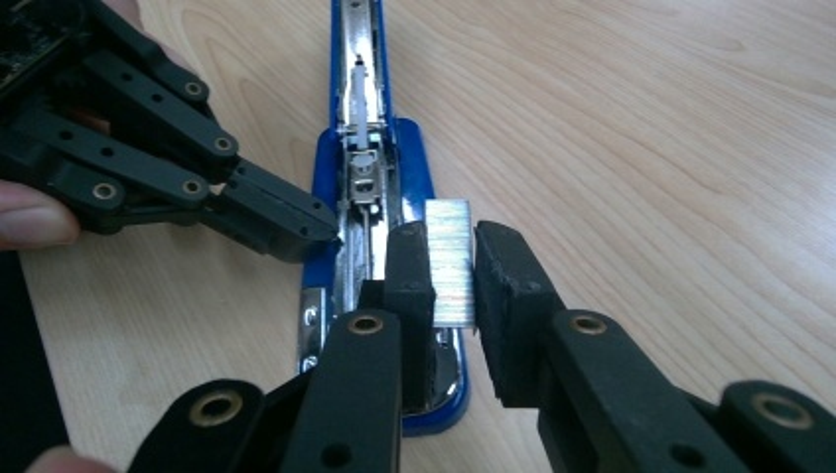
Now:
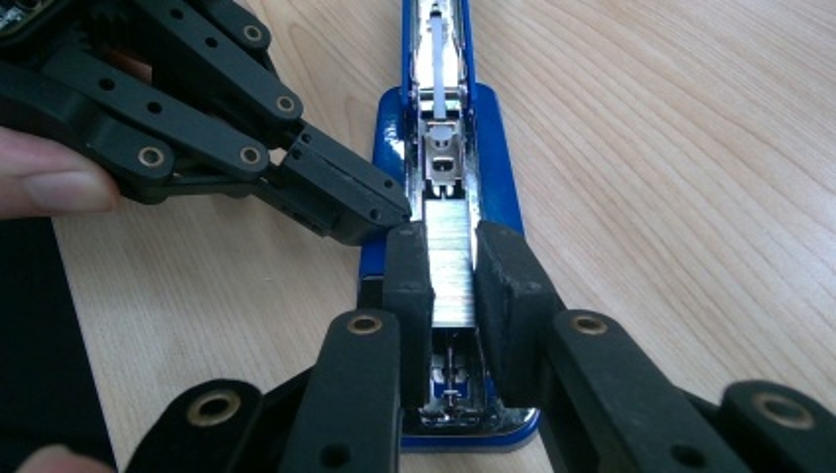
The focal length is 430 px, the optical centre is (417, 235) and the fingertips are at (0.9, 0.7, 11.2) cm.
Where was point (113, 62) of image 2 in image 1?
[75, 119]
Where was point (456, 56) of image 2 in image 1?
[376, 96]
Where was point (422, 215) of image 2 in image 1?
[347, 230]
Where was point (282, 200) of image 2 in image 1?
[224, 224]
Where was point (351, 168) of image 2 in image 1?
[283, 193]
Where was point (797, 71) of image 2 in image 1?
[675, 91]
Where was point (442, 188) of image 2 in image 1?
[365, 206]
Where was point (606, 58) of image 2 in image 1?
[516, 89]
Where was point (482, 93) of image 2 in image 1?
[406, 126]
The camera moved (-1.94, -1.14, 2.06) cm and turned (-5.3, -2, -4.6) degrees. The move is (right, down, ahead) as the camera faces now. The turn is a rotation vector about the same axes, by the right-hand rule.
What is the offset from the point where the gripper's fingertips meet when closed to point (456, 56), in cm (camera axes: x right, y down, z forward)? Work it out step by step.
Same point in image 1: (376, 96)
Lens distortion: small
With the camera's turn undone = (376, 96) rotated by (5.3, 2, 4.6) degrees = (403, 49)
Parallax in x = 403 - 456 = -53 px
Pixels from centre = 403 - 417 = -14 px
Depth = (focal length * move right - pixels from centre * move ahead) / parallax = (430 * (-1.94) - (-14) * 2.06) / (-53) = (-834.2 - (-28.84)) / (-53) = -805.36 / (-53) = 15.2 cm
Right of the camera = (x - centre x) * depth / focal length = (456 - 417) * 15.2 / 430 = 1.4 cm
Down from the camera = (y - centre y) * depth / focal length = (56 - 235) * 15.2 / 430 = -6.3 cm
From the fingertips = (right, down, depth) - fingertips = (1.4, -6.3, 15.2) - (0.9, 0.7, 11.2) = (0.5, -7.0, 4.0) cm
Would the fingertips close on that exact spot? no
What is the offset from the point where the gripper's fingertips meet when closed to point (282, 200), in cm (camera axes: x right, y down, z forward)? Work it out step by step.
Same point in image 1: (224, 224)
Lens distortion: small
With the camera's turn undone = (224, 224) rotated by (5.3, 2, 4.6) degrees = (243, 170)
Parallax in x = 243 - 282 = -39 px
Pixels from centre = 243 - 417 = -174 px
Depth = (focal length * move right - pixels from centre * move ahead) / parallax = (430 * (-1.94) - (-174) * 2.06) / (-39) = (-834.2 - (-358.44)) / (-39) = -475.76 / (-39) = 12.2 cm
Right of the camera = (x - centre x) * depth / focal length = (282 - 417) * 12.2 / 430 = -3.8 cm
Down from the camera = (y - centre y) * depth / focal length = (200 - 235) * 12.2 / 430 = -1.0 cm
From the fingertips = (right, down, depth) - fingertips = (-3.8, -1.0, 12.2) - (0.9, 0.7, 11.2) = (-4.7, -1.7, 1.0) cm
Would the fingertips close on that exact spot? maybe
